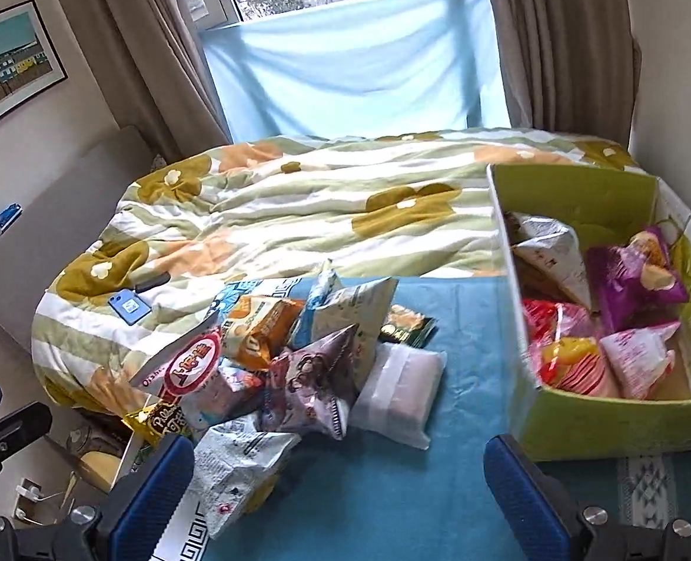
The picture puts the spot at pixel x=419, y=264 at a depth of 68 centimeters.
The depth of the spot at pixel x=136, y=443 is 32 centimeters.
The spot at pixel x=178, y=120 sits 131 centimeters from the camera.
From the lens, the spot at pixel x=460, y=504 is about 23 centimeters away.
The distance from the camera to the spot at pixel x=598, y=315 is 32 centimeters.
